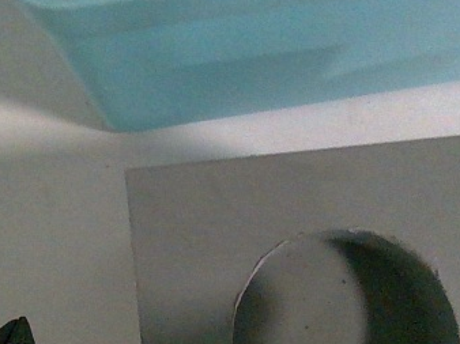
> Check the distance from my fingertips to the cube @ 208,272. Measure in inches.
Approx. 0.8 inches
